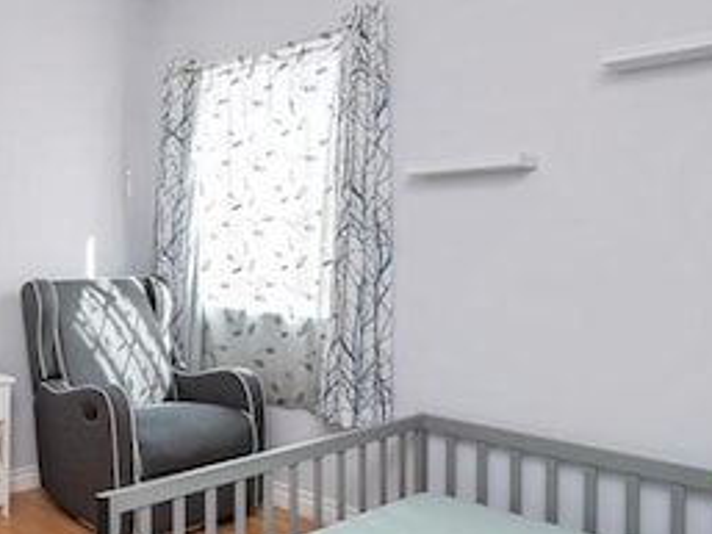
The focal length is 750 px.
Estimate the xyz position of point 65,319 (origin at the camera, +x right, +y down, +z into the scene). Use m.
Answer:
(-1.35, 0.24, 3.27)

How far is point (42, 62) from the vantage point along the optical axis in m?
3.51

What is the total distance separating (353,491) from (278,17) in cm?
211

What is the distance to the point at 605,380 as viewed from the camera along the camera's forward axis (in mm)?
2612

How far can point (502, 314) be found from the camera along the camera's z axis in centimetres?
282

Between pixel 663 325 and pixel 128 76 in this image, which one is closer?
pixel 663 325

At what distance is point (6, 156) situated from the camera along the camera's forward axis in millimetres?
3351

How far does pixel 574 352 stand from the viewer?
105 inches

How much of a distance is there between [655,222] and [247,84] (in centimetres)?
187

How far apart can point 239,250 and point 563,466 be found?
66.9 inches

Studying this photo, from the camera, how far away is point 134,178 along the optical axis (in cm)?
397

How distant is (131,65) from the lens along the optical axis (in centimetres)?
395

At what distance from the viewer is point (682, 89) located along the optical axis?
246 centimetres

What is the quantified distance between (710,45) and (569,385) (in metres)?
1.08

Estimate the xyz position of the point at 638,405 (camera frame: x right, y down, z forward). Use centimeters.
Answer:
(80, 41, 255)

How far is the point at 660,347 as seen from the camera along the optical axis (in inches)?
98.9

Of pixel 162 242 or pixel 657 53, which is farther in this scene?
pixel 162 242

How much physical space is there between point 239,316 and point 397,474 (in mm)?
1117

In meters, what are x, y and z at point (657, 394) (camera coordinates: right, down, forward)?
(0.84, 0.37, 2.52)

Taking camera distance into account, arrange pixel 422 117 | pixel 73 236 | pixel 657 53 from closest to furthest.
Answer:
1. pixel 657 53
2. pixel 422 117
3. pixel 73 236

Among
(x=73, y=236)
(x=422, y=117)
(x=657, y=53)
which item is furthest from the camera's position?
(x=73, y=236)

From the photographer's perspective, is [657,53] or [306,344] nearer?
[657,53]

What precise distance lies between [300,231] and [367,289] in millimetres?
480
